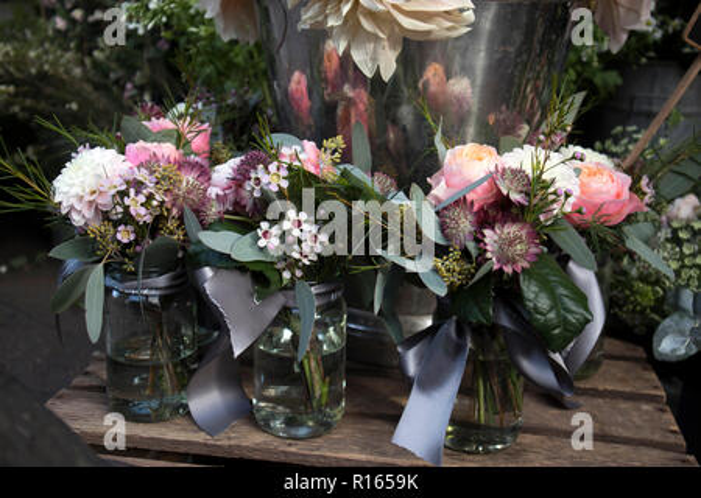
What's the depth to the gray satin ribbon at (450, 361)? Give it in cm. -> 87 cm
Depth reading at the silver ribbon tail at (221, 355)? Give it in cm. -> 92 cm
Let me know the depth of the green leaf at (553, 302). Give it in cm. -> 83 cm
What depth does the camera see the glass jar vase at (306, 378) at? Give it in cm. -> 89 cm
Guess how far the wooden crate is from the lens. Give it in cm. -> 96 cm
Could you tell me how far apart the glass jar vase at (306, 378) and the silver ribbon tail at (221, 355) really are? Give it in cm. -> 8 cm
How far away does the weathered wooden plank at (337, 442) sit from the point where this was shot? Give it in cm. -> 90 cm
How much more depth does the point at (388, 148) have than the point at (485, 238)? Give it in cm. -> 15 cm
